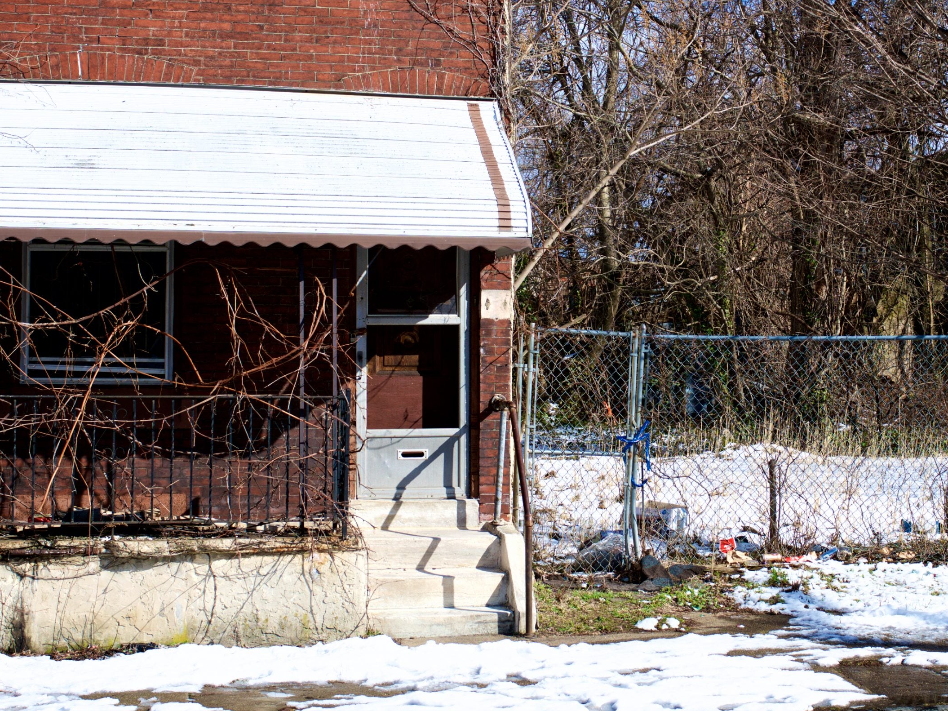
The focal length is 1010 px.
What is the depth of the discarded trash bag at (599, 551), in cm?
772.7
